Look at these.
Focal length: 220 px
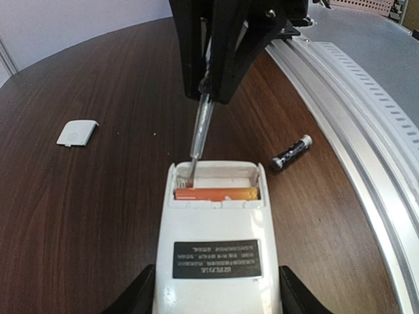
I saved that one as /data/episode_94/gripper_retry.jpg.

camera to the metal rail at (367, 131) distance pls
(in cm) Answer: 18.0cm
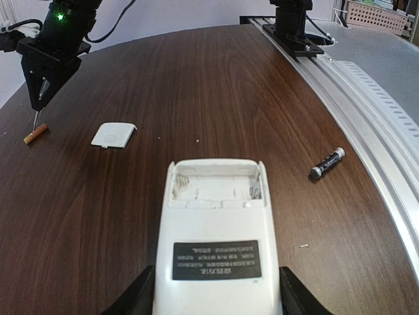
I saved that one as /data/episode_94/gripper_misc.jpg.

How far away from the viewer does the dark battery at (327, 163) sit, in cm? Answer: 17.2cm
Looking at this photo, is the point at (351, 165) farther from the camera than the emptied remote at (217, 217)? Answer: yes
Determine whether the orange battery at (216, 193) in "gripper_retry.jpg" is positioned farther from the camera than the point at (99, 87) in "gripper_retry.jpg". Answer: no
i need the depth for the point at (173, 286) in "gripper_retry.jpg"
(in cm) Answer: 7.8cm
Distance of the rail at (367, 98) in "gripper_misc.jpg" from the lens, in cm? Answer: 24.2cm
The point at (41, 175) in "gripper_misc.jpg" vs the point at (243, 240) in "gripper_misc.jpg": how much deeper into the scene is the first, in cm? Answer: 11.4cm
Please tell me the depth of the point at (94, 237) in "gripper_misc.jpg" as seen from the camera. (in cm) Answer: 15.3cm
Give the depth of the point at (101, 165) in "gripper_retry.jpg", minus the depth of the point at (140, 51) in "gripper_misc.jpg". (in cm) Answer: -23.5cm
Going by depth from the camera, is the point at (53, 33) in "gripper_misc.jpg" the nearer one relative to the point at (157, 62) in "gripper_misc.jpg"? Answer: yes
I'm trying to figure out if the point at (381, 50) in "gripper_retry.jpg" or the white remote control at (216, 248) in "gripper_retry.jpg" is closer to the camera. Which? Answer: the white remote control at (216, 248) in "gripper_retry.jpg"
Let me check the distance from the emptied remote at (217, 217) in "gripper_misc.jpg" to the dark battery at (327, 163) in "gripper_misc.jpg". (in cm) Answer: 12.3cm
